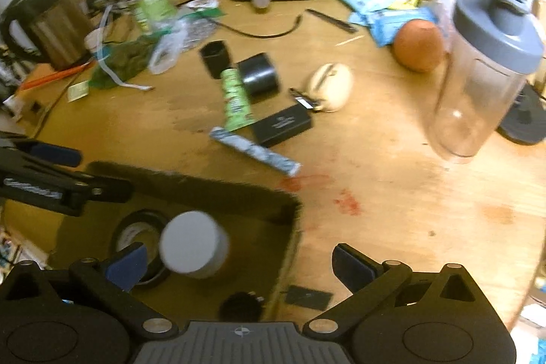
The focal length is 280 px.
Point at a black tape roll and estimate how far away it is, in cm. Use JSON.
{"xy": [257, 71], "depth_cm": 31.4}
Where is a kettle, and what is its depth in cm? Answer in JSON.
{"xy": [48, 12], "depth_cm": 42.6}
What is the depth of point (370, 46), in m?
0.36
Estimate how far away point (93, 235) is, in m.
0.28
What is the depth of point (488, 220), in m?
0.22
